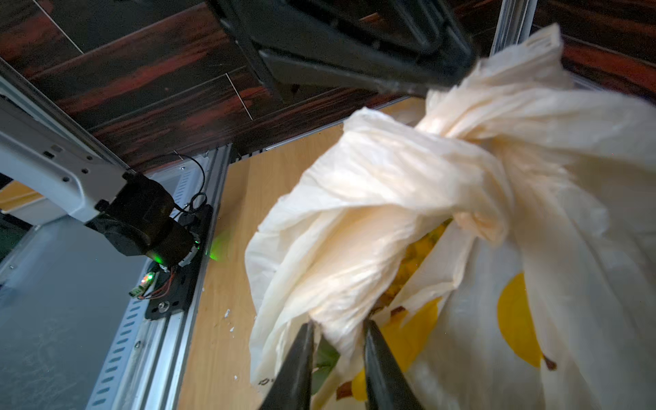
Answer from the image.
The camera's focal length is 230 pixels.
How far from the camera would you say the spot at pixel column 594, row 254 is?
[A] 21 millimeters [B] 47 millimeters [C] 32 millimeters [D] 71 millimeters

[D]

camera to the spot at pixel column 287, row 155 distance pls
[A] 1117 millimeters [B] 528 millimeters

[B]

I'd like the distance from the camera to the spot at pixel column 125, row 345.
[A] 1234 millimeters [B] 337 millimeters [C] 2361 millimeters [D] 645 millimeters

[B]

